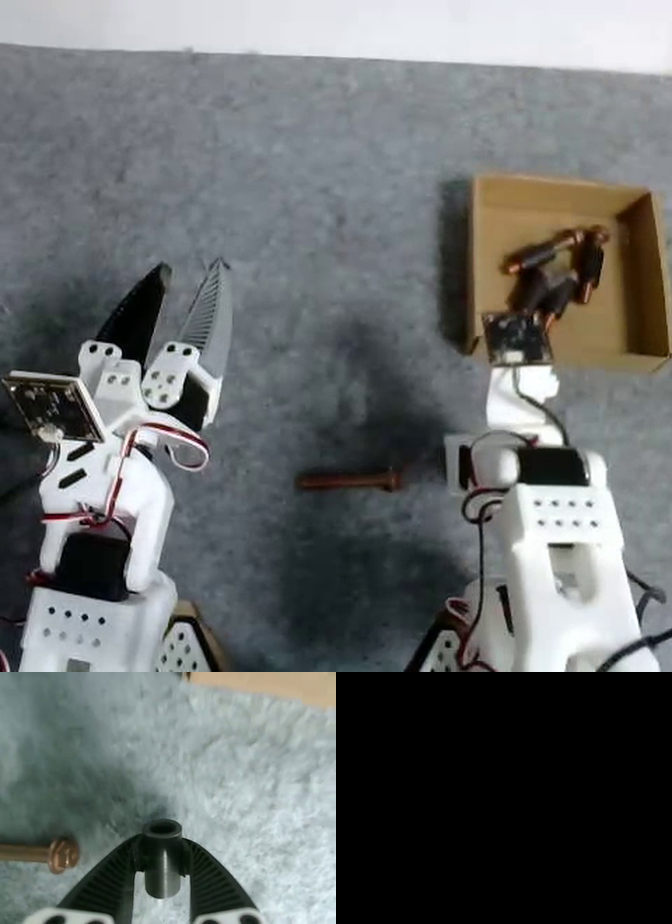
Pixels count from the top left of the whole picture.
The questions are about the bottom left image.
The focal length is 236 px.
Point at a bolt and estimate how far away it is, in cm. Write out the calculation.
Position in the image: (37, 853)
Endpoints: (10, 861), (78, 854)
Size in pixels = √((78 − 10)² + (861 − 854)²) = 68 px
Real size ≈ 3.7 cm
Distance from the camera = focal length × real size / size in pixels = 236 × 3.7 / 68 = 12.8 cm
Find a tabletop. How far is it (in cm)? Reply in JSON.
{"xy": [252, 777], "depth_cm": 13.1}
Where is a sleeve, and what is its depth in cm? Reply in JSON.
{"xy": [163, 877], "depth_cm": 11.5}
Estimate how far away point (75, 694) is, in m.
0.13
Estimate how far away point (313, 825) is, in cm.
13.4
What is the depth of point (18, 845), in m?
0.13
